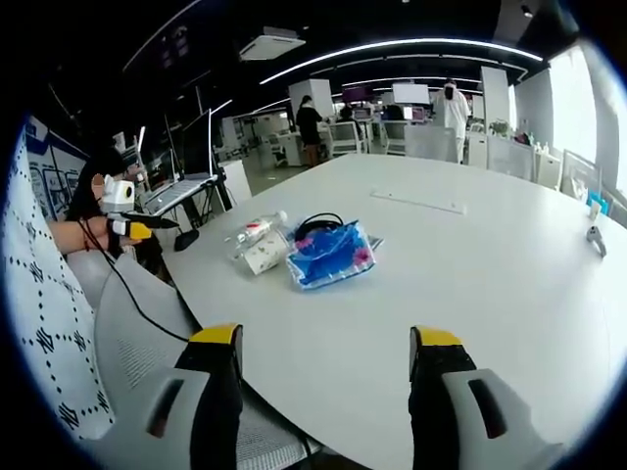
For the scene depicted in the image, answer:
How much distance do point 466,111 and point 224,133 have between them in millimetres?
5529

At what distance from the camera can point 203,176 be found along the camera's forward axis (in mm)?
638

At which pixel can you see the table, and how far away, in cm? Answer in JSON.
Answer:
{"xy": [470, 255], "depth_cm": 33.5}

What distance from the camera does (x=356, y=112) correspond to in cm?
323.5

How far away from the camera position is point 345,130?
276.6cm

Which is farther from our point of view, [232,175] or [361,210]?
[232,175]

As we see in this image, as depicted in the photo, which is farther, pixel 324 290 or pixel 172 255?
pixel 172 255

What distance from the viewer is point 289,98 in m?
4.907

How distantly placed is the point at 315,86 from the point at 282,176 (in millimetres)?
3143

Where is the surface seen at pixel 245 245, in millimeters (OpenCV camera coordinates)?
(-174, 14, 442)

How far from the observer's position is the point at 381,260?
0.375m

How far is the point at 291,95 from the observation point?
4795 millimetres

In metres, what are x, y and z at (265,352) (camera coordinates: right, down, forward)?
(-0.079, 0.159, 0.248)

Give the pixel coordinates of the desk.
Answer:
(509, 264)

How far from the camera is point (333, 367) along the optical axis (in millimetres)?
220

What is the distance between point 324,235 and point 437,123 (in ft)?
8.416

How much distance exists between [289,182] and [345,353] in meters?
0.791

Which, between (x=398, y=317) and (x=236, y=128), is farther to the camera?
(x=236, y=128)

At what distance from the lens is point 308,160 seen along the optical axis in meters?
3.831
